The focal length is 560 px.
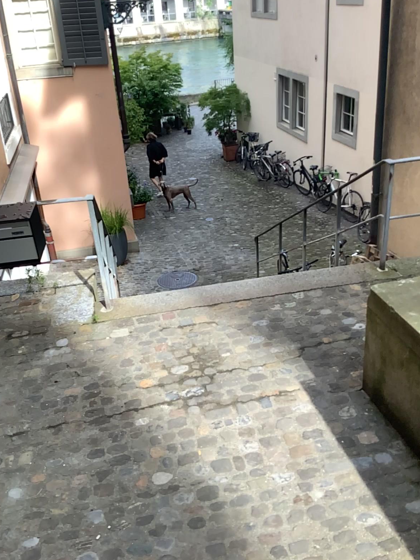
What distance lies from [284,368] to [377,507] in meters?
1.09

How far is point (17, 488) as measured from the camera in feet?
9.00

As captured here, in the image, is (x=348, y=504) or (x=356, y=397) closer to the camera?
(x=348, y=504)

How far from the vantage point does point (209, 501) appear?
2610mm

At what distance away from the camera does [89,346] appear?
12.5 feet

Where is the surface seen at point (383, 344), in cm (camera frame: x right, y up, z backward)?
(89, -33, -291)

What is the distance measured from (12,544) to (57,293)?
2.29 m

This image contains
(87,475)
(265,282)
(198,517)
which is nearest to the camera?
(198,517)

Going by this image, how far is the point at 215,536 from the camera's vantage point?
2.44m

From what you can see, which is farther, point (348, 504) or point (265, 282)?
point (265, 282)

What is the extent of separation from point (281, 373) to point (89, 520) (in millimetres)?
1399

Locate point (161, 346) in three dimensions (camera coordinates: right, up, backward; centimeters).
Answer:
(-32, -44, -376)

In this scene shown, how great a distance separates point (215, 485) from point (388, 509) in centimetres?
78

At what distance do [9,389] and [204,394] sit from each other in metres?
1.19

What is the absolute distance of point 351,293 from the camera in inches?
168

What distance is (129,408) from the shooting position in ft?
10.6

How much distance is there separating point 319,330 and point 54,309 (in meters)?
1.96

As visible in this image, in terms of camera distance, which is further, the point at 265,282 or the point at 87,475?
the point at 265,282

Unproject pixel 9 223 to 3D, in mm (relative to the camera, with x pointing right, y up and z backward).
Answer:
(-1264, 353, -3546)

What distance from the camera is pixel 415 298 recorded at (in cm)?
279

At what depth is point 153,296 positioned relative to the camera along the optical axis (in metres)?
4.37

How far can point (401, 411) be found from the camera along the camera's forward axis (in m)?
2.84

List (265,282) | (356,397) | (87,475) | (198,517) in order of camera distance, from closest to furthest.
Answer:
(198,517)
(87,475)
(356,397)
(265,282)
